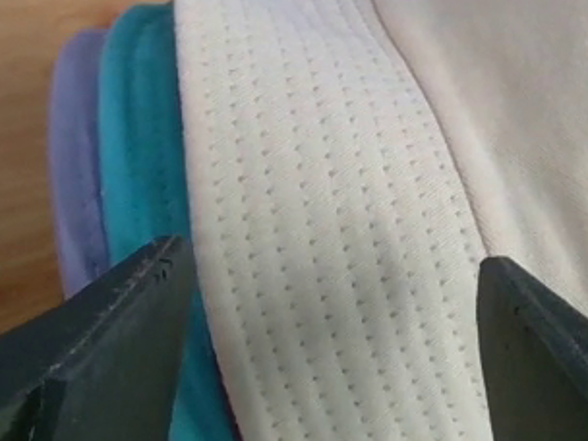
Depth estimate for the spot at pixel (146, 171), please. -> Roughly 7.0 in
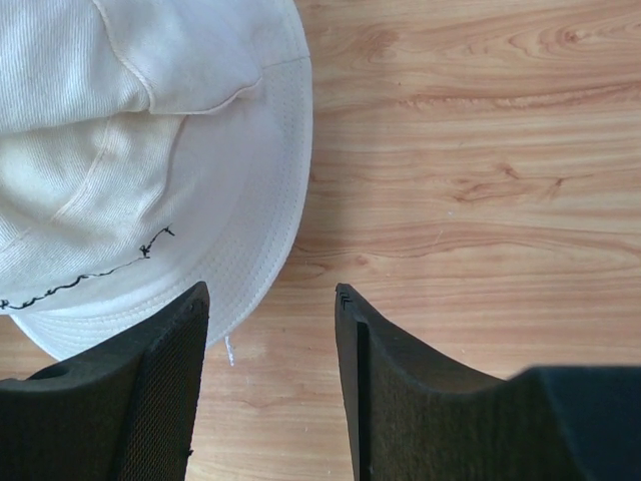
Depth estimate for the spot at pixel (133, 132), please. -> Roughly 6.1 in
